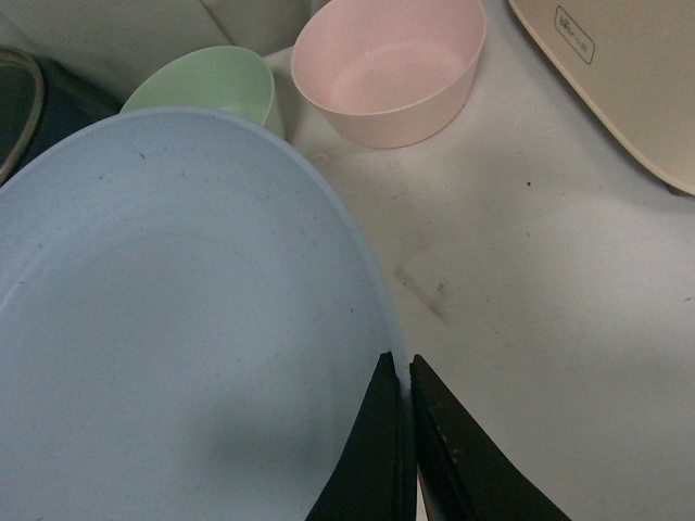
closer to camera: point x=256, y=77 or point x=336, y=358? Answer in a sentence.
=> That's point x=336, y=358.
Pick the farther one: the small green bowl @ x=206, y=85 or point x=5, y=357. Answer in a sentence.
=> The small green bowl @ x=206, y=85 is the farther one.
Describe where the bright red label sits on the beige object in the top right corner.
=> The label on the beige object isn't bright red; it is a small dark-outlined marking near the object's left edge.
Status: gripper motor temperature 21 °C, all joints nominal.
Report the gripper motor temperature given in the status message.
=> 21 °C
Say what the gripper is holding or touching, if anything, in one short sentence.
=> The gripper's dark fingers are on either side of the rim of the large pale blue dish.
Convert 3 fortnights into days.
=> 42 days
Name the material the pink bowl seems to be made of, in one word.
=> Plastic
